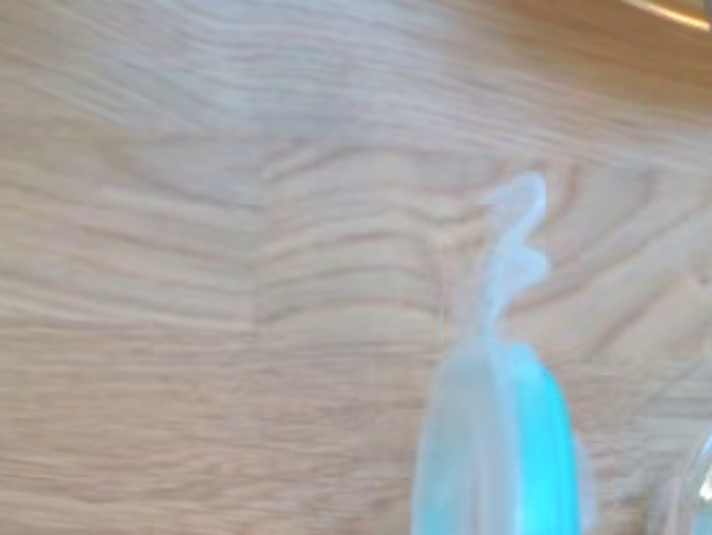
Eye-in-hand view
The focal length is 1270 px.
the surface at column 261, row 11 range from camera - 0.334 meters
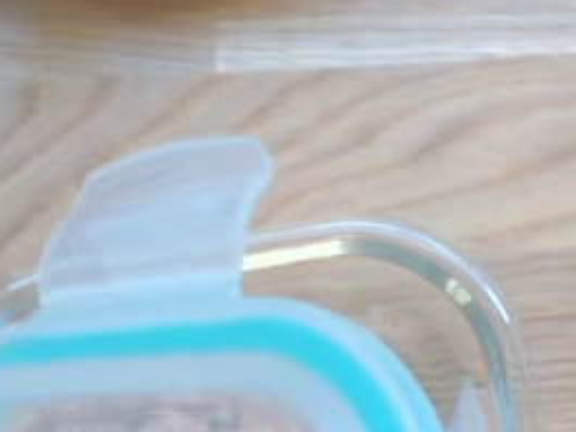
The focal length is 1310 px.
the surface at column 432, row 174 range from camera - 0.335 meters
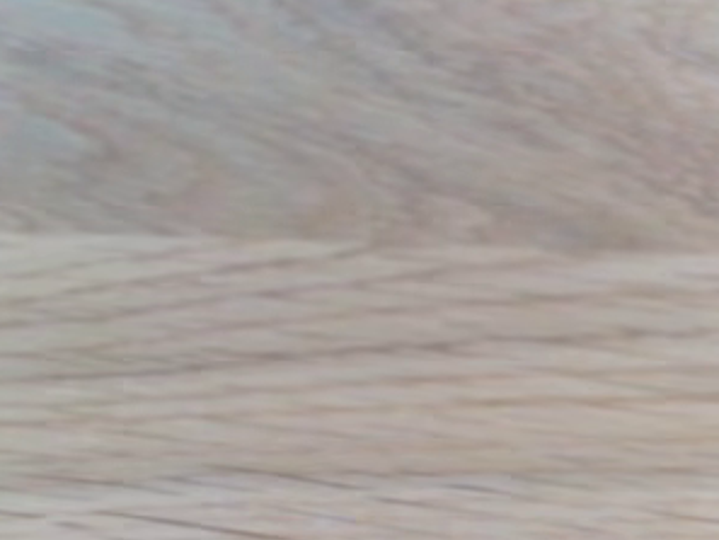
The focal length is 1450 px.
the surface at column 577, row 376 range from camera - 0.212 meters
